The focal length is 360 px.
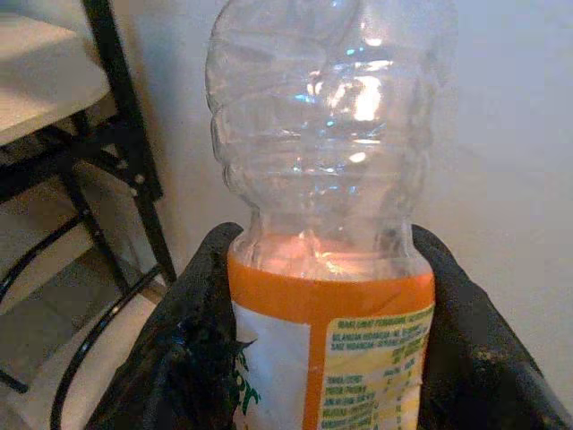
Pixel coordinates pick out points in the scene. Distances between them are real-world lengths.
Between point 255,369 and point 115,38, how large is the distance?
16.66 inches

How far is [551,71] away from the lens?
0.22 metres

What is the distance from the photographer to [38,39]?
433mm

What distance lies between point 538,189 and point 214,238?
280 millimetres

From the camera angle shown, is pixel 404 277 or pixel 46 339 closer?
pixel 404 277

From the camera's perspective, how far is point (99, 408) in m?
0.05

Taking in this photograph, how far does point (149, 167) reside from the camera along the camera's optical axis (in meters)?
0.50

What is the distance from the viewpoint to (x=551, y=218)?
0.914 ft

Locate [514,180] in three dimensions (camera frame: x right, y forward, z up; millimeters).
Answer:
(174, 276, 24)

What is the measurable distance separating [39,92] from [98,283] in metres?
0.64

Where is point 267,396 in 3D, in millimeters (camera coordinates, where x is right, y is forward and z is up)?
(-4, 63, -32)

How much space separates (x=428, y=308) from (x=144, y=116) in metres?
0.54

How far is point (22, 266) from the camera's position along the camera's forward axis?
24.38 inches

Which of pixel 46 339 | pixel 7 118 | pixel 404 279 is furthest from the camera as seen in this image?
pixel 46 339

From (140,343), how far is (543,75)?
10.59 inches

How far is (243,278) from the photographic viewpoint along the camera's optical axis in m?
0.07

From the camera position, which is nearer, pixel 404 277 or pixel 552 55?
pixel 404 277

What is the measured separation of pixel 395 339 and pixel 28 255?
2.420 feet

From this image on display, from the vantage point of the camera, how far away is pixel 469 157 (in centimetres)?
28.2

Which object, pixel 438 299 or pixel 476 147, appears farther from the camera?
pixel 476 147

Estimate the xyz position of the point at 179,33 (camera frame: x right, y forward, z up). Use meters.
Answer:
(-0.117, 0.388, 0.192)

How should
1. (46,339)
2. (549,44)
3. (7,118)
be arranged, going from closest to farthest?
1. (549,44)
2. (7,118)
3. (46,339)

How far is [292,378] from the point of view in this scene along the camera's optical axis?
0.200 feet
